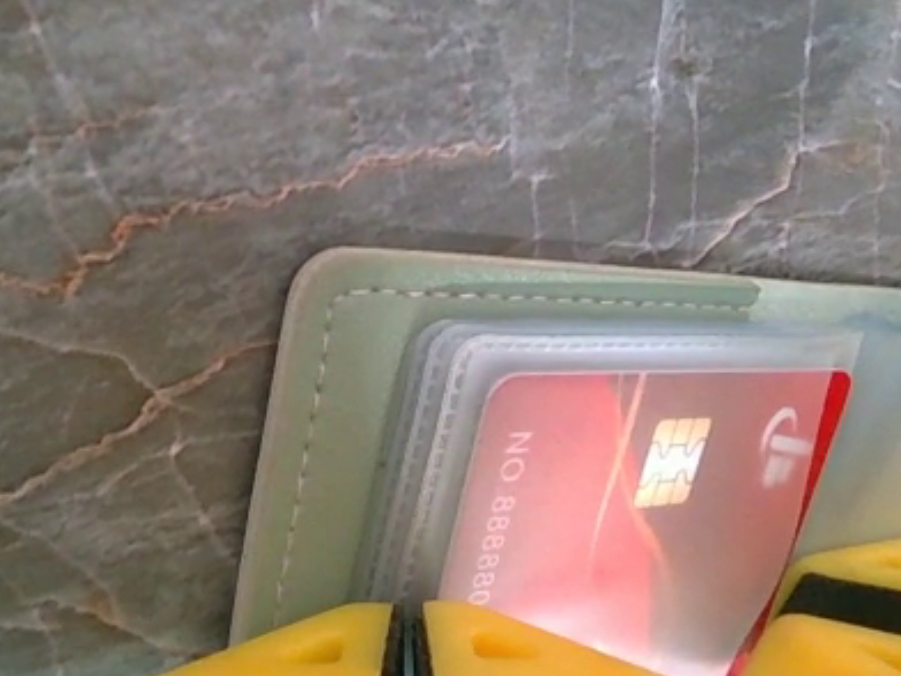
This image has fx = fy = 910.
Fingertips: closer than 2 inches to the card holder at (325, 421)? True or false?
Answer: True.
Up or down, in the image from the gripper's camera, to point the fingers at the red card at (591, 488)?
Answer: Up.
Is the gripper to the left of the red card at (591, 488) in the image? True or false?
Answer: True.
